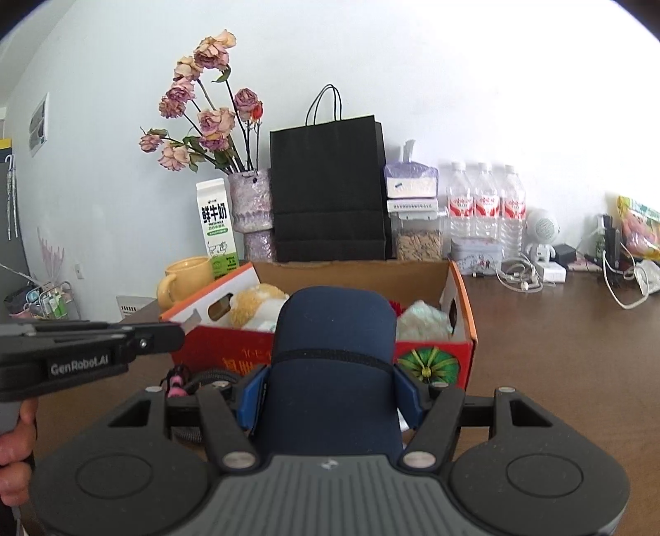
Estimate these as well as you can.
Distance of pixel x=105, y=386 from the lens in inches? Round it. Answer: I'd estimate 12 inches.
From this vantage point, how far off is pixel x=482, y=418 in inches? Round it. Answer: It's about 3 inches away.
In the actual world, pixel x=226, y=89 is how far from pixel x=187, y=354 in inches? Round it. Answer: The distance is about 31 inches.
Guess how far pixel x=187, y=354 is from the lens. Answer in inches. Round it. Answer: The camera is 13 inches from pixel x=187, y=354.
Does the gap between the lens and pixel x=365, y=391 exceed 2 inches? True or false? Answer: true
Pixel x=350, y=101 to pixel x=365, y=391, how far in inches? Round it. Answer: Straight line: 29 inches.
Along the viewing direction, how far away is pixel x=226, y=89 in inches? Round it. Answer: Maybe 27 inches.
